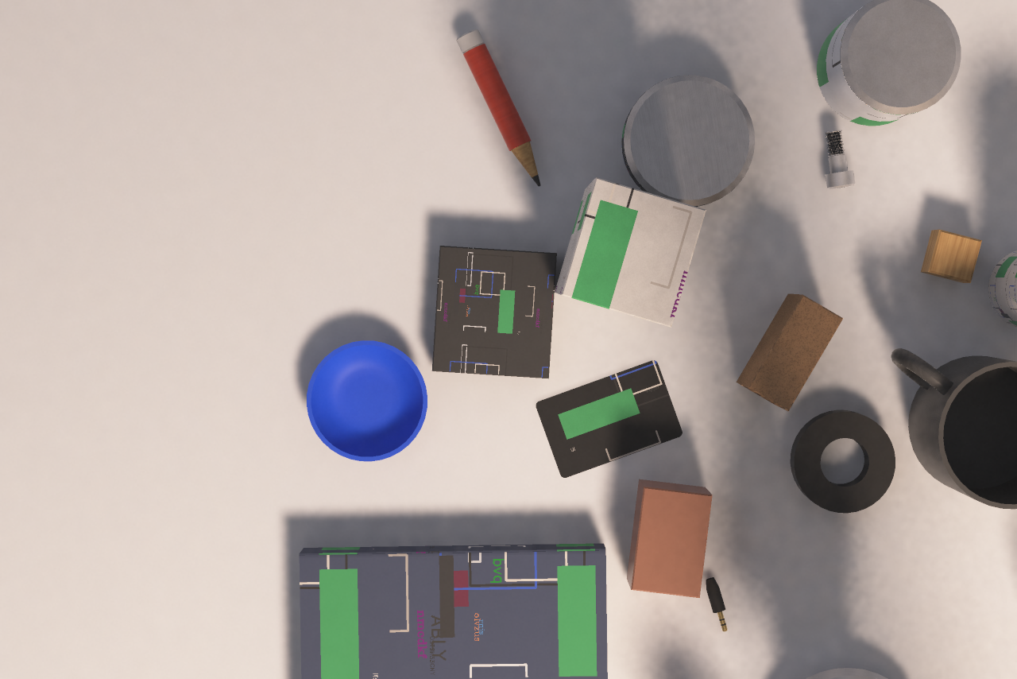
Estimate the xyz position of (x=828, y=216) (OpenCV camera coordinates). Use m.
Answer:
(0.212, -0.081, 1.430)

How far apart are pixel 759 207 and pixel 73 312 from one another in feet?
1.510

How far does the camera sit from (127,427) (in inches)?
56.48

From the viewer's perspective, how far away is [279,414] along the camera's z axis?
4.705 feet

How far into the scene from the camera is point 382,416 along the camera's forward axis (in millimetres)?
1430

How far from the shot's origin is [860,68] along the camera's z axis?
1.318 m

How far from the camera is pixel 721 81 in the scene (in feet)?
4.683

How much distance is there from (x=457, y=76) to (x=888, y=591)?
17.57 inches

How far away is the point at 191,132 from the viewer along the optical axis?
1429 mm

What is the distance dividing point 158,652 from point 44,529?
0.366ft

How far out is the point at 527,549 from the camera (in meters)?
1.409

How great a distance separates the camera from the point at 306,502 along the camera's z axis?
4.711ft

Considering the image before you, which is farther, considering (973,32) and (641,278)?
(973,32)

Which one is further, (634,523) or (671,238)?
(634,523)

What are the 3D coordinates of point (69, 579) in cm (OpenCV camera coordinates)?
(-29.2, 15.9, 143.8)

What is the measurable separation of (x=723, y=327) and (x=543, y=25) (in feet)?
0.763

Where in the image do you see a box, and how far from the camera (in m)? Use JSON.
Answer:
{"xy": [630, 251], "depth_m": 1.247}
